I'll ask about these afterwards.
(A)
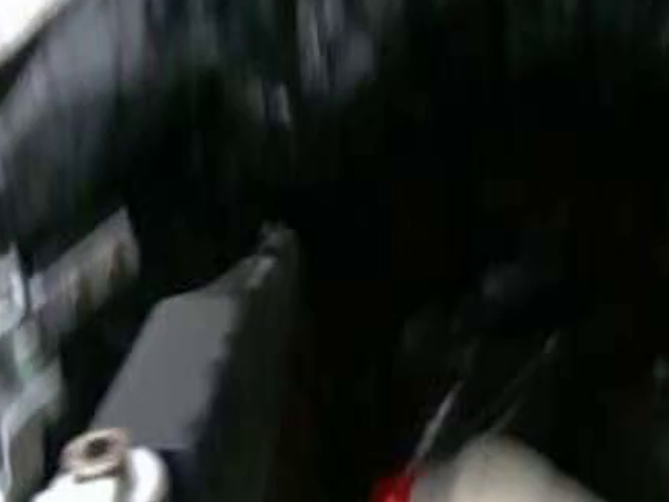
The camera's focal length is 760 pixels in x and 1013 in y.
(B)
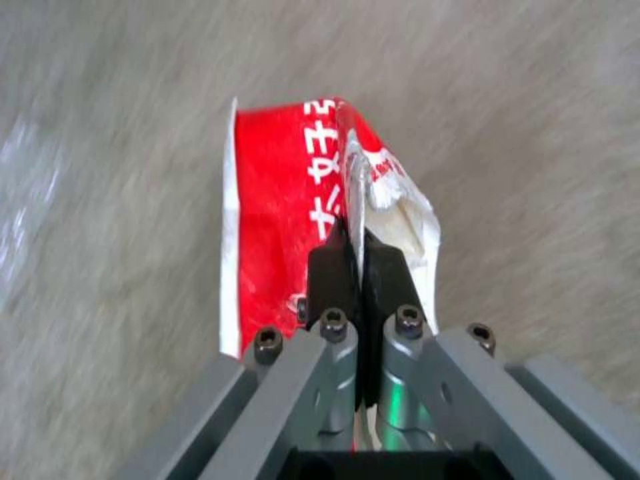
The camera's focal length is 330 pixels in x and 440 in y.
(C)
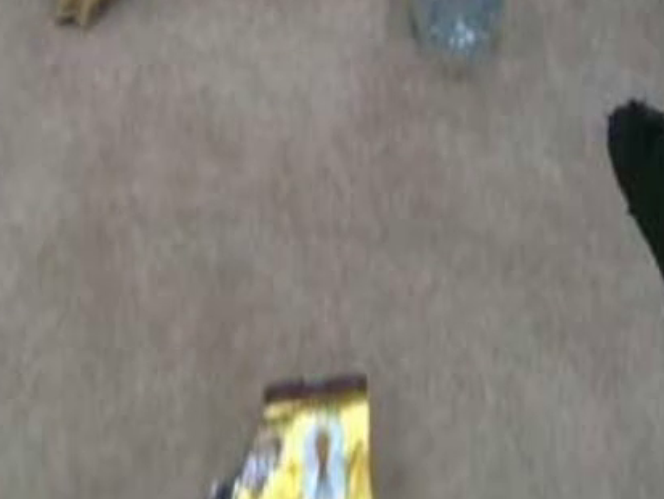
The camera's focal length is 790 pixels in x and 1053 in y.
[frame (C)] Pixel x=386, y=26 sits 54.6 cm from the camera.
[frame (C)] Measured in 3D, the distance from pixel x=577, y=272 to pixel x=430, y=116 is 11.6 cm.
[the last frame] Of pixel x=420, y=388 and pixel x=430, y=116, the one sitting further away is pixel x=430, y=116.
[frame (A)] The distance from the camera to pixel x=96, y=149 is 19.8 cm.
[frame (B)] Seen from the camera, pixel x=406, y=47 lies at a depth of 19.9 cm.
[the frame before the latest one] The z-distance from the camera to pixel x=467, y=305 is 18.4 cm.
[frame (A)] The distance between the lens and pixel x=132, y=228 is 20.9 cm.
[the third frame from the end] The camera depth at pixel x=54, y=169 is 19.5 cm.
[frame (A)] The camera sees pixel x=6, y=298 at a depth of 18.4 cm.
